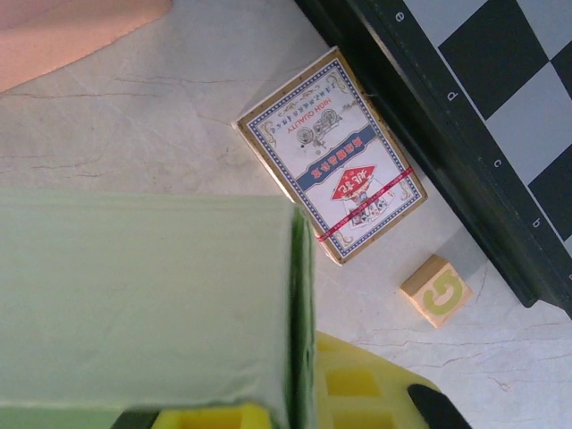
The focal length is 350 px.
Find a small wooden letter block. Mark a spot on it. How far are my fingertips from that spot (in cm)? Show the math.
Where the fingertips would meet: pixel (287, 348), depth ~ 9.3 cm
Small wooden letter block: pixel (435, 288), depth ~ 19.9 cm
Ahead = object depth - fingertip depth = 19.9 - 9.3 = 10.6 cm
Right of the fingertips ~ 8.6 cm
Down from the fingertips ~ 0.6 cm
Straight-line distance = sqrt(ahead**2 + right**2 + down**2) = sqrt(10.6**2 + 8.6**2 + 0.6**2) = 13.7 cm
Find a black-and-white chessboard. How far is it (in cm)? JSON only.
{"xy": [485, 64], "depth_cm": 15.0}
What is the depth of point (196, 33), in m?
0.163
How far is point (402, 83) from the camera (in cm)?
14.7
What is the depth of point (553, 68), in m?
0.157
